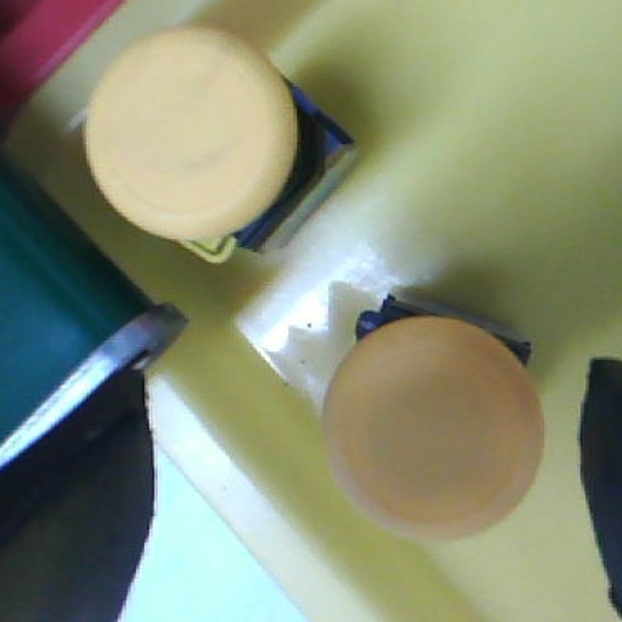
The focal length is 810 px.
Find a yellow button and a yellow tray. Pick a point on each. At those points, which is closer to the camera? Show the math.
Yellow button: pixel (191, 120), depth ≈ 14.6 cm
Yellow tray: pixel (604, 53), depth ≈ 21.2 cm
Comparison: 14.6 < 21.2
Closer: yellow button
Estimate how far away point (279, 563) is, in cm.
18.9
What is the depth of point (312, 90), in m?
0.221
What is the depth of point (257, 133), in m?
0.146
